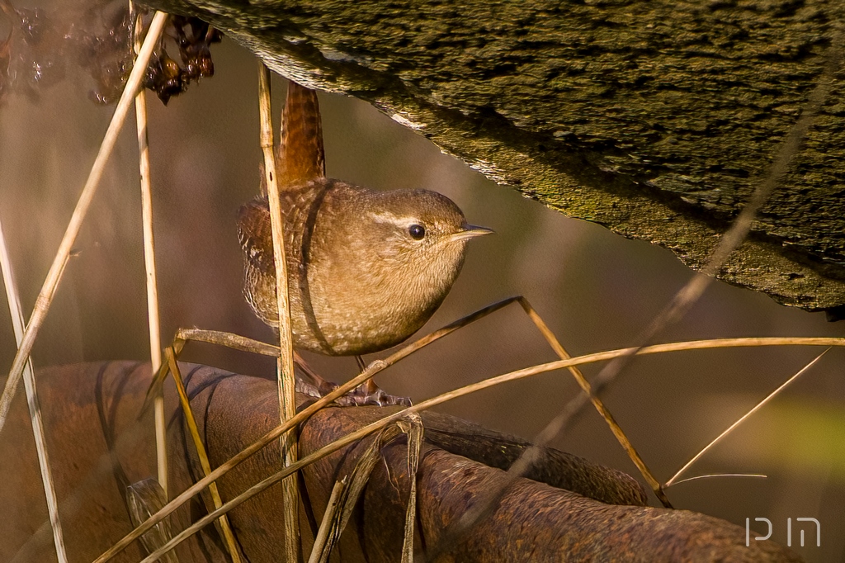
1. Looking at the picture, what's the actual width of the small brown bird?
A. 8.6 cm B. 2.5 cm C. 5.7 cm D. 3.7 cm
C. 5.7 cm
2. What's the camera depth reading for the small brown bird?
A. 15.2 cm B. 23.4 cm
B. 23.4 cm
